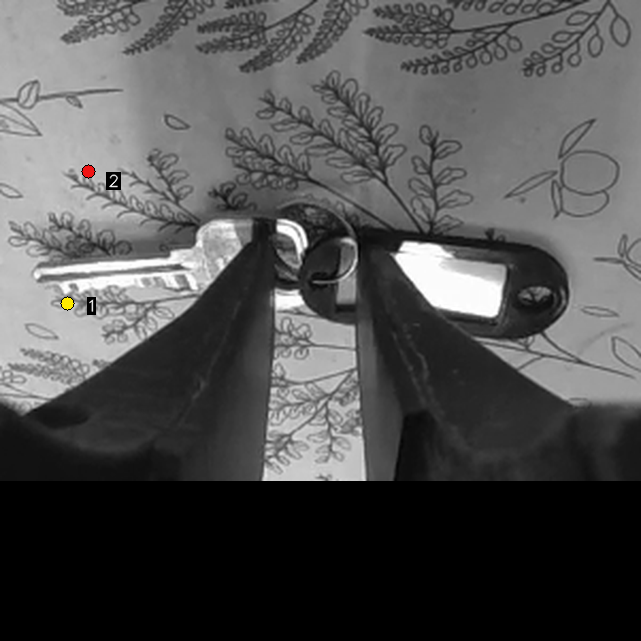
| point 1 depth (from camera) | 16.9 cm |
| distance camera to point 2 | 14.7 cm |
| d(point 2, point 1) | 3.5 cm |
